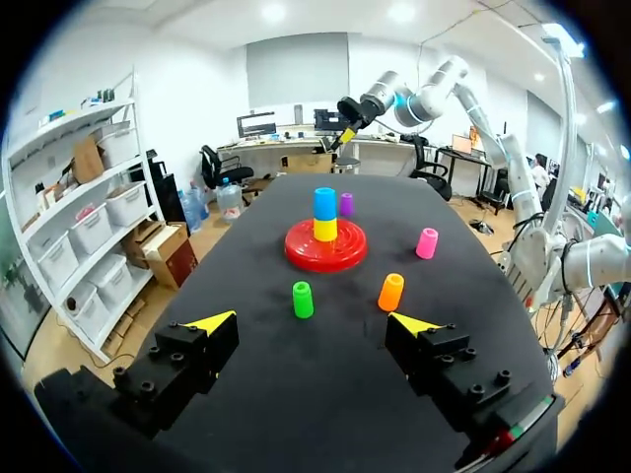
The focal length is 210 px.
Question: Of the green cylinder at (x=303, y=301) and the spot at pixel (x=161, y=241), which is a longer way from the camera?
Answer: the spot at pixel (x=161, y=241)

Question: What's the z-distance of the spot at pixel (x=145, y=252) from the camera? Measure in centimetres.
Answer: 106 centimetres

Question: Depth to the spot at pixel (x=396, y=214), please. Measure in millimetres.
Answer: 586 millimetres

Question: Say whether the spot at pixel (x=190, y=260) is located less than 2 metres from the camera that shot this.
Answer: yes

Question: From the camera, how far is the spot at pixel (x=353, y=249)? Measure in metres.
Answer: 0.40 metres

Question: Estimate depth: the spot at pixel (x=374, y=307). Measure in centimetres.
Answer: 30 centimetres

